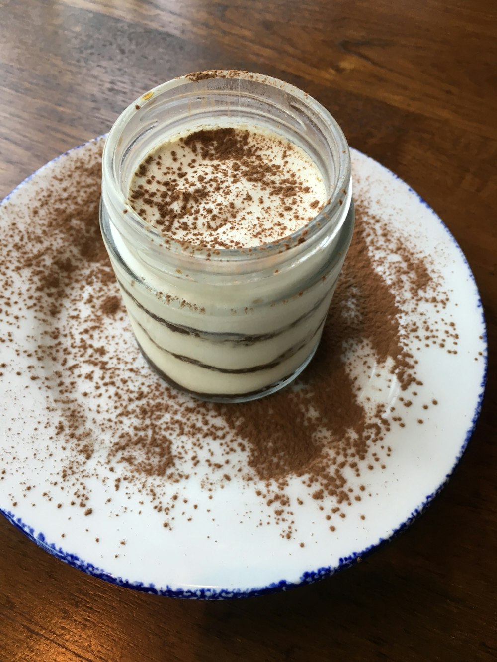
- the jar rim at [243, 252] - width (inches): 2.7
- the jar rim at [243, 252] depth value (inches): 8.1
